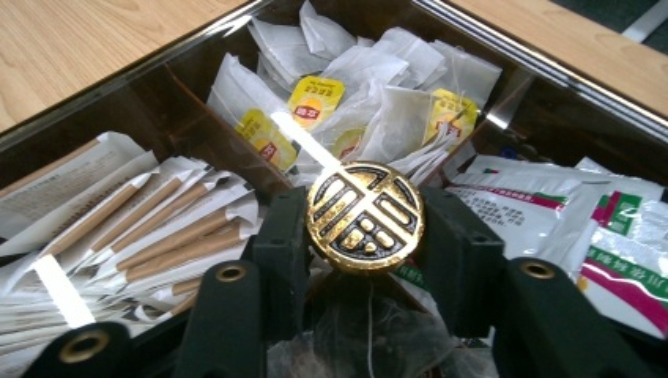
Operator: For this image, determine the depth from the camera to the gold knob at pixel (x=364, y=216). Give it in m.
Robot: 0.080 m
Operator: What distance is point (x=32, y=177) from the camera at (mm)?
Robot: 133 mm
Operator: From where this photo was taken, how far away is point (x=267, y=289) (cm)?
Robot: 6.9 cm
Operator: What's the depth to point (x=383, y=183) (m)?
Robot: 0.083 m
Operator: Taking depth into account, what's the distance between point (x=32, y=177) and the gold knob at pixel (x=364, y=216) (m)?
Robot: 0.136 m
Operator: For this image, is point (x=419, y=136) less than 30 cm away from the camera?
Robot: Yes
